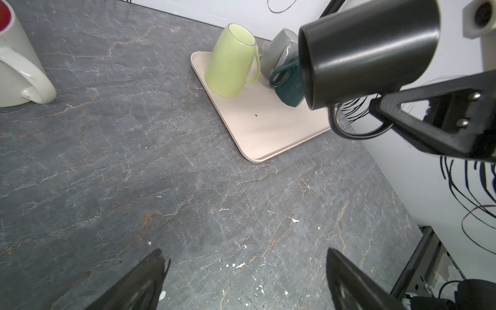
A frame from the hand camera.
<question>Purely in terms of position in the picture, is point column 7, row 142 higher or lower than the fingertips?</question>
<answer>higher</answer>
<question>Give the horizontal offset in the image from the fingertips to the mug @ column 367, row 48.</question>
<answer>10.3 centimeters right</answer>
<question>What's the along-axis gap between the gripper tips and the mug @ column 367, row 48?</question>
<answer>10.7 centimeters</answer>
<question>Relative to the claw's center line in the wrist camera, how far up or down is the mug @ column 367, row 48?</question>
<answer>9.8 centimeters up</answer>
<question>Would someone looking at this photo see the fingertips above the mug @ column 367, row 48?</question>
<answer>no</answer>
